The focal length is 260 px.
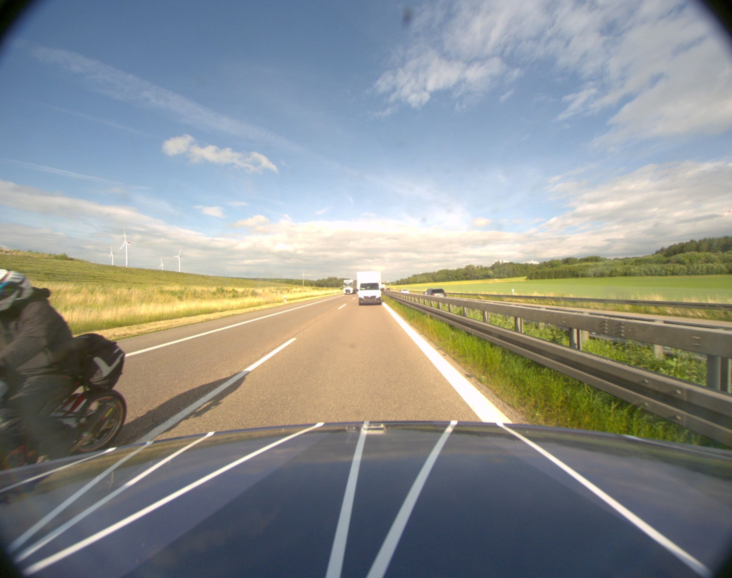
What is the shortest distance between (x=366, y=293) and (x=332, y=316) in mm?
7343

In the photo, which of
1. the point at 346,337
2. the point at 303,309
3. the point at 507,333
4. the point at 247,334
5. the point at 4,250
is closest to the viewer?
the point at 507,333

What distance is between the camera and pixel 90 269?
49.4m

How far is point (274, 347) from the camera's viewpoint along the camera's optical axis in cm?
753

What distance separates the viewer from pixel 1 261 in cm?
3956

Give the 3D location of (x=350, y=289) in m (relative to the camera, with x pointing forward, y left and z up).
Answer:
(70.88, 4.19, -0.01)

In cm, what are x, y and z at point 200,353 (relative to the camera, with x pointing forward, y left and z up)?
(720, 461, -178)

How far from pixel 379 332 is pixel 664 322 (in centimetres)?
1298

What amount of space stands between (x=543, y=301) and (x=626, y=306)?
253 inches

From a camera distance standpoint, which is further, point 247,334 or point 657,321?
point 657,321

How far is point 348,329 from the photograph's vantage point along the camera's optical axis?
34.4 ft

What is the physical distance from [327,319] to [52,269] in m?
53.4

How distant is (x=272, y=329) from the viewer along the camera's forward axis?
36.7 ft

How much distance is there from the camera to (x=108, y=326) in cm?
1233

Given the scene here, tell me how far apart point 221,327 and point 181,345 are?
157 inches

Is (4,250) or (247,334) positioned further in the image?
(4,250)

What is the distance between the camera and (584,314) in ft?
50.2

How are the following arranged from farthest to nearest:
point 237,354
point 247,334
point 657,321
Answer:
point 657,321 → point 247,334 → point 237,354

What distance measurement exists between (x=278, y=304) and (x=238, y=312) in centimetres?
946

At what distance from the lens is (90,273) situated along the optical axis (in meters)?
44.6

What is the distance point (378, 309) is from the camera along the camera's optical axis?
62.2 ft

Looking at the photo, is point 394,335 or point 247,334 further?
point 247,334

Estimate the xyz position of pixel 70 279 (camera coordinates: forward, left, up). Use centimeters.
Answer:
(3617, 4107, 129)
